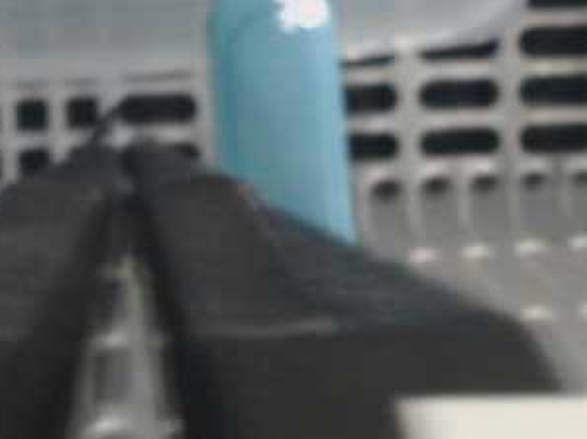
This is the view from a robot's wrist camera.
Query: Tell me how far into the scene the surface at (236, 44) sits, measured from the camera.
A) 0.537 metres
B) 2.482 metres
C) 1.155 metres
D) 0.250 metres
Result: D
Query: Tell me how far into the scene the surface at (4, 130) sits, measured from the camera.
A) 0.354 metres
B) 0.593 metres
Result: A
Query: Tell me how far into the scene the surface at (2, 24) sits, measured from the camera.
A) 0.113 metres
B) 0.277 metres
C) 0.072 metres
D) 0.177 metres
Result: B
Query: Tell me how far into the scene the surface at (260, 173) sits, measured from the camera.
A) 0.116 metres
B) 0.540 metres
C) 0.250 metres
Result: C
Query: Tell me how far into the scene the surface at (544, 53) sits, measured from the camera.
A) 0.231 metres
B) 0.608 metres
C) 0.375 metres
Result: C
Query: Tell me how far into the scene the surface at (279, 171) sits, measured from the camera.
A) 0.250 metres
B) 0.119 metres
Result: A
